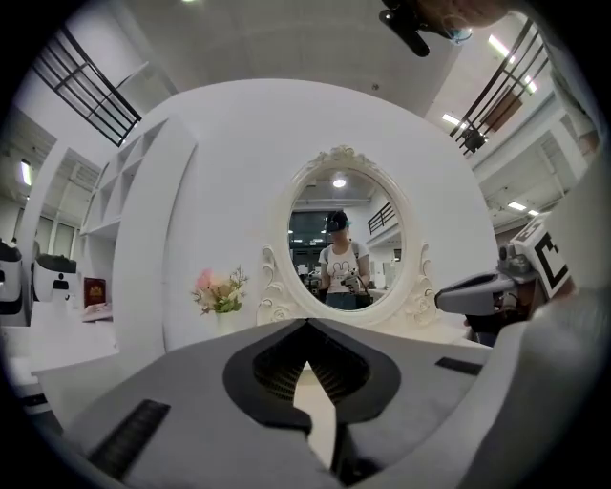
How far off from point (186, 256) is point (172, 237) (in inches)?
6.11

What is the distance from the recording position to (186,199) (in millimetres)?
599

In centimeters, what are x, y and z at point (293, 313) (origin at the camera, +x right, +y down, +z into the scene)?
(-4.0, 22.6, 44.4)

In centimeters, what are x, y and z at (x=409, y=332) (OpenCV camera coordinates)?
(36.7, 31.3, 40.0)

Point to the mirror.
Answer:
(341,249)

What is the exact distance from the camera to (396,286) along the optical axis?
0.462m

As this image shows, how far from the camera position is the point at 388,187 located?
1.752 feet

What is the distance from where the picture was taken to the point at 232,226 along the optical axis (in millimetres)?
549

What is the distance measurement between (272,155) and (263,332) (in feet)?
2.408

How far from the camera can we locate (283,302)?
1.484ft

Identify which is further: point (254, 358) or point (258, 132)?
point (258, 132)

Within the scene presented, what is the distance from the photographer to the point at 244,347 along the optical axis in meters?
0.057

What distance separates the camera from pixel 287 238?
19.93 inches

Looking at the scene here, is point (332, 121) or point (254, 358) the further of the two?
point (332, 121)

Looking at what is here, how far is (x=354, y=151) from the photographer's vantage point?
53.9 centimetres

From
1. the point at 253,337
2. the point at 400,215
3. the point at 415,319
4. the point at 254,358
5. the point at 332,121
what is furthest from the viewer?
the point at 332,121

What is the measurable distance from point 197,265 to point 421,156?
1225 mm

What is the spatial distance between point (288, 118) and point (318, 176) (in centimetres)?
48.1
